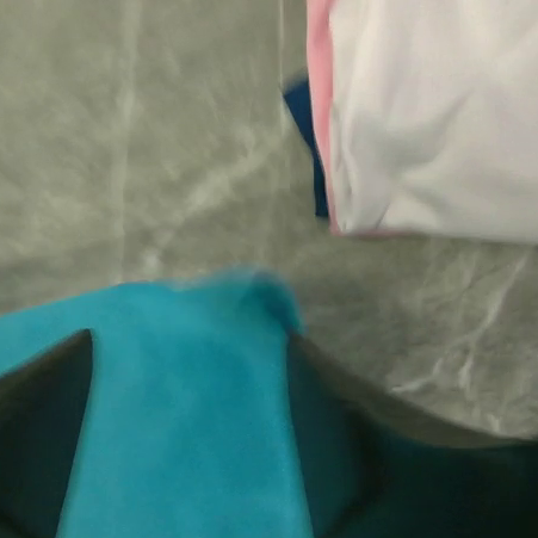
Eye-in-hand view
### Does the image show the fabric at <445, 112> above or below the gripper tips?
above

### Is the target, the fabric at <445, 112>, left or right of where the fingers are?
right

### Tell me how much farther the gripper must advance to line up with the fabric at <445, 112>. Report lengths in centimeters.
roughly 13.4 centimeters

